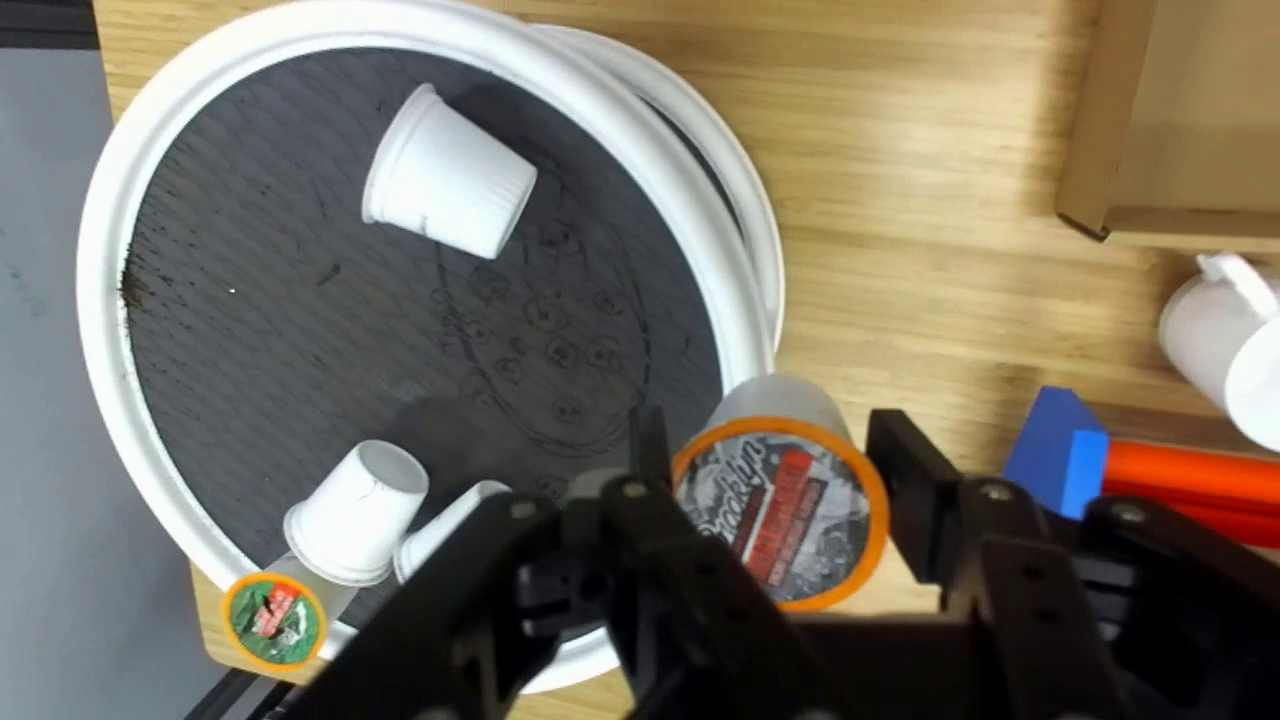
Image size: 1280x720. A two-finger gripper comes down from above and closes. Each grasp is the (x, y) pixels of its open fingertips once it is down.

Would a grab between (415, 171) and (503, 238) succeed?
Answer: No

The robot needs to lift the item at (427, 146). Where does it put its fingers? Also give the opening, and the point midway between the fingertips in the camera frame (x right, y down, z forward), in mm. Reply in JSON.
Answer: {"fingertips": [[428, 49], [505, 280]], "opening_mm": 80, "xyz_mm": [-59, -67, 253]}

